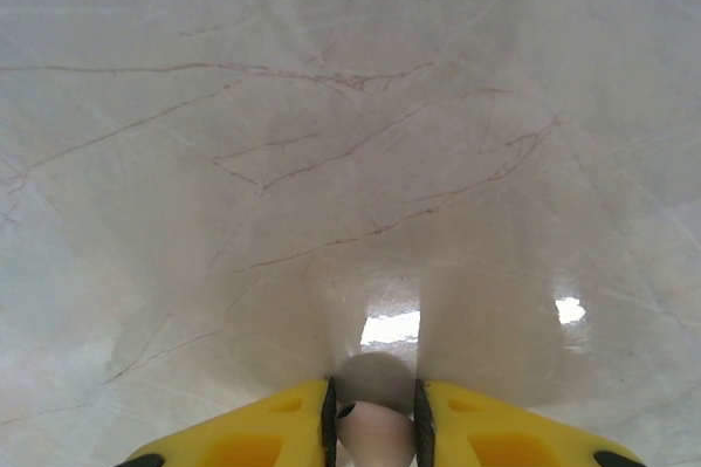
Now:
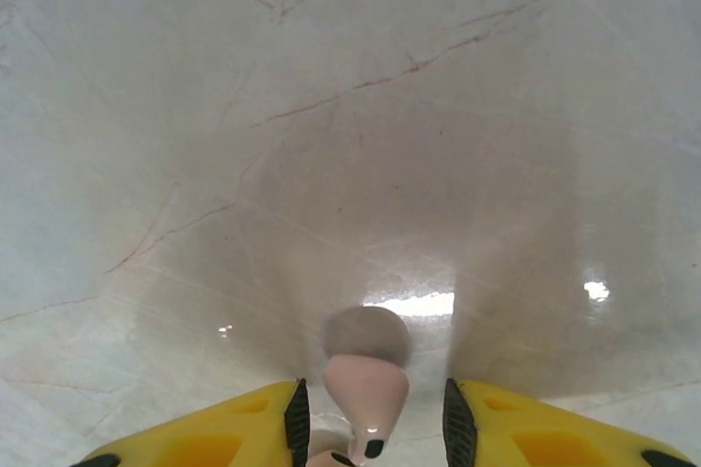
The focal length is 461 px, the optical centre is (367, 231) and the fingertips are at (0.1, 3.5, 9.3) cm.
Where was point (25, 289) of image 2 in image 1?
[22, 398]
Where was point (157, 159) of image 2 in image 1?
[152, 295]
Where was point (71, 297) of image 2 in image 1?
[67, 404]
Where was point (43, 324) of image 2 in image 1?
[36, 428]
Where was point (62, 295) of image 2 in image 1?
[58, 402]
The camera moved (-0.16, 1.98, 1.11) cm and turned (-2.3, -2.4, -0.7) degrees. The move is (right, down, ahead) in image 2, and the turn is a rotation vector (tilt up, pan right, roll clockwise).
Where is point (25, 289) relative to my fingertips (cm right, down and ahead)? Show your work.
Same point in image 1: (22, 398)
Lens distortion: small
Corrected for the turn = (22, 398) rotated by (2.3, 2.4, 0.7) degrees = (54, 369)
Disparity in y = 369 - 289 = 80 px
Pixels from centre = 369 - 231 = 138 px
Depth = (focal length * move down - pixels from centre * move ahead) / disparity = (461 * 1.98 - 138 * 1.11) / 80 = (912.78 - 153.18) / 80 = 759.6 / 80 = 9.5 cm
Right of the camera = (x - centre x) * depth / focal length = (25 - 367) * 9.5 / 461 = -7.0 cm
Down from the camera = (y - centre y) * depth / focal length = (289 - 231) * 9.5 / 461 = 1.2 cm
Offset = (right, down, depth) - fingertips = (-7.0, 1.2, 9.5) - (0.1, 3.5, 9.3) = (-7.1, -2.3, 0.2) cm
Is that point where the fingertips would close? no
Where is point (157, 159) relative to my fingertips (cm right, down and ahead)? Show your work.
Same point in image 1: (152, 295)
Lens distortion: small
Corrected for the turn = (152, 295) rotated by (2.3, 2.4, 0.7) degrees = (175, 273)
Disparity in y = 273 - 159 = 114 px
Pixels from centre = 273 - 231 = 42 px
Depth = (focal length * move down - pixels from centre * move ahead) / disparity = (461 * 1.98 - 42 * 1.11) / 114 = (912.78 - 46.62) / 114 = 866.16 / 114 = 7.6 cm
Right of the camera = (x - centre x) * depth / focal length = (157 - 367) * 7.6 / 461 = -3.5 cm
Down from the camera = (y - centre y) * depth / focal length = (159 - 231) * 7.6 / 461 = -1.2 cm
Offset = (right, down, depth) - fingertips = (-3.5, -1.2, 7.6) - (0.1, 3.5, 9.3) = (-3.6, -4.7, -1.7) cm
Is that point where the fingertips would close? no
